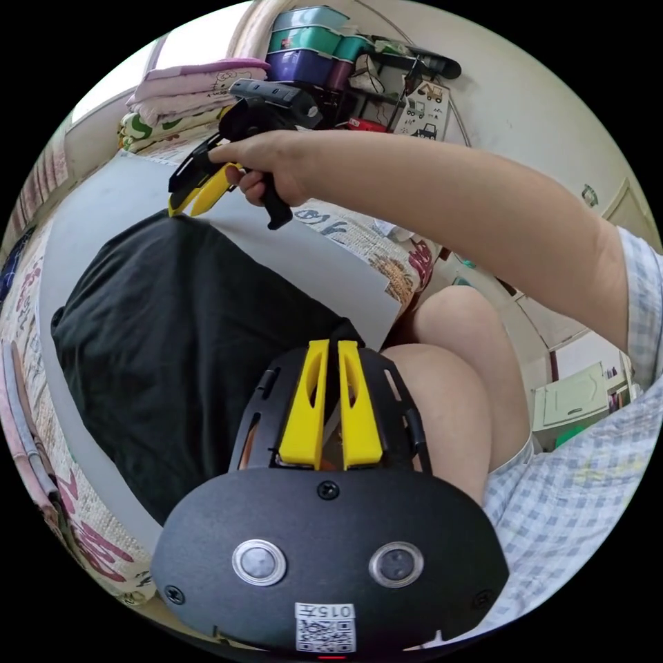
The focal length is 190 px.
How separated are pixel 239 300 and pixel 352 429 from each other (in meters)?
0.14

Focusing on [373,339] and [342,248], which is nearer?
[373,339]

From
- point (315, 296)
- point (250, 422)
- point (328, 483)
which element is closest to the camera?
point (328, 483)

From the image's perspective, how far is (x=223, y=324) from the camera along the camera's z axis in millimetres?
146

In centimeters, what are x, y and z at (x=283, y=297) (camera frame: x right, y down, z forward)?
(-4.6, -3.8, 17.5)

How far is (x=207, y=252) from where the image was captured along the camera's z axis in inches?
6.47

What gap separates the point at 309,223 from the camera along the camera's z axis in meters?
0.30

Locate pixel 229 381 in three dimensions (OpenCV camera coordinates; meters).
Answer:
(-0.078, 0.033, 0.132)

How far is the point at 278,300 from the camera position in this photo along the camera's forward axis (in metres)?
0.17

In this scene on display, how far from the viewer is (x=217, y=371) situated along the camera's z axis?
0.429ft

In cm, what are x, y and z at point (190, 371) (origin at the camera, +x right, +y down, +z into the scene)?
(-11.2, 2.7, 12.6)

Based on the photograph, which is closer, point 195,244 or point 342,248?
point 195,244

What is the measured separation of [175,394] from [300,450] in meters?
0.12

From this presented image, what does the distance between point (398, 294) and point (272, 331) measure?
0.21 metres

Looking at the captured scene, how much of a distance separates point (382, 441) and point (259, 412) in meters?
0.05

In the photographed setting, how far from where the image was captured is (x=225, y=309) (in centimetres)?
15.1

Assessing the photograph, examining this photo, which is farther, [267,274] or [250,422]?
[267,274]

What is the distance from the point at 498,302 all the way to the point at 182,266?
226.3 cm

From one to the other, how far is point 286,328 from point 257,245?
143 millimetres

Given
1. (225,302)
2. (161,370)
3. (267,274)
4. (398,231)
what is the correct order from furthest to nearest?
(398,231), (267,274), (225,302), (161,370)

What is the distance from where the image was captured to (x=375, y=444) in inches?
2.52

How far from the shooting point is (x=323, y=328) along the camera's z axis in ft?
0.59

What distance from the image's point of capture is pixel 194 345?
13.4 cm
